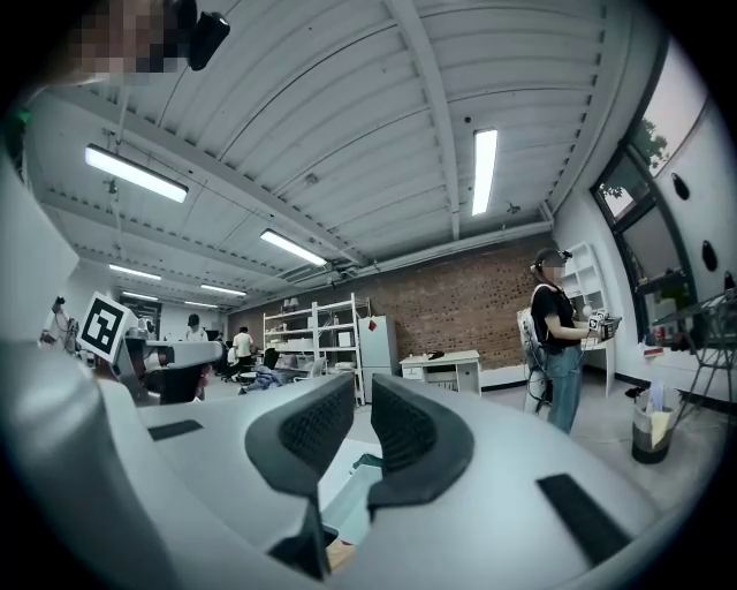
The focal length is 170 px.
Can you tell how far the point at (370,315) is from the camera, in centimeters? Answer: 376 cm
Estimate the camera's range to the point at (219,195). Measure in centimeters. Answer: 164 cm
I need to know which is nearer the camera, the point at (362,343) or the point at (418,176). Answer: the point at (418,176)
Estimate depth: the point at (466,373). Measure in centimeters. Answer: 255 cm
Range to the point at (314,297), in centimeters? Answer: 464 cm
